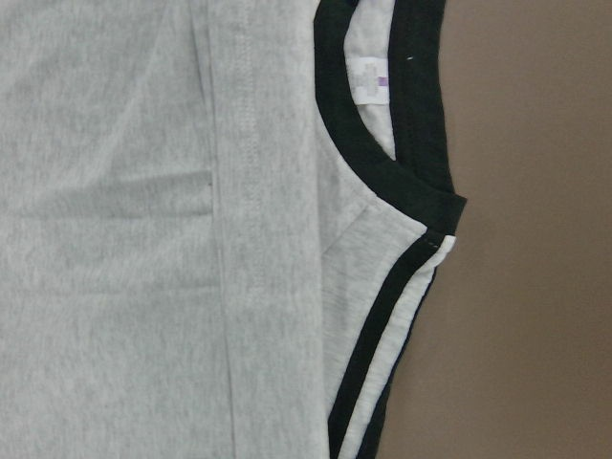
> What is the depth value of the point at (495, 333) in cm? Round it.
24 centimetres
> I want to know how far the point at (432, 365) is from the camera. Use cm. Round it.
24 centimetres
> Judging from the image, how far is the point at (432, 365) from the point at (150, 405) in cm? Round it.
15 centimetres
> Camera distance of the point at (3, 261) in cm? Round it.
24 centimetres
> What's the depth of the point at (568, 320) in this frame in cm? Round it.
24 centimetres
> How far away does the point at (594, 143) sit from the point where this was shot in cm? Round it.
25 centimetres
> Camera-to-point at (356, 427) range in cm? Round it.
24 centimetres
